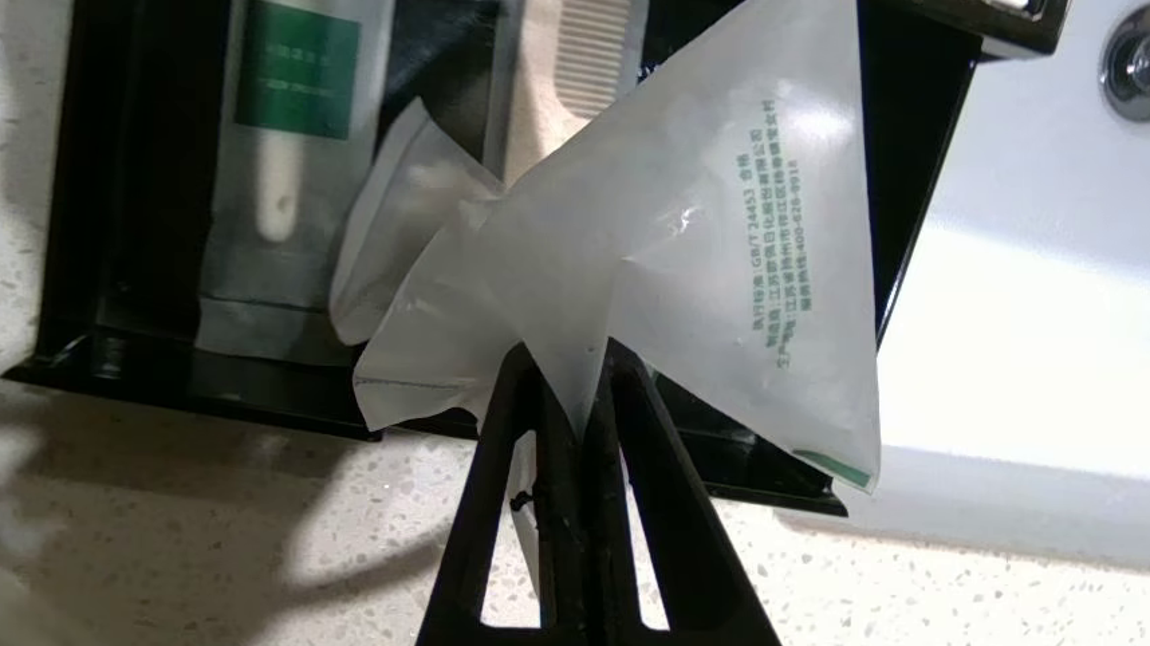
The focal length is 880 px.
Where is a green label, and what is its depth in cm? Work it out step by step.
Position in the image: (292, 111)
Edge pixels: (289, 131), (304, 10)
Apparent size = √((304 − 289)² + (131 − 10)²) = 122 px
Physical size ≈ 2.8 cm
Depth = focal length × physical size ÷ apparent size = 880 × 2.8 ÷ 122 = 20.2 cm
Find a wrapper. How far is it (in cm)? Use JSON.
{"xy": [583, 50], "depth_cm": 22.8}
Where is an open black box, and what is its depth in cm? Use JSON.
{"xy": [102, 176], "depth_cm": 21.2}
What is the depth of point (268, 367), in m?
0.228
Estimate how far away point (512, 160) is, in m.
0.231
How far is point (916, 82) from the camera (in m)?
0.218
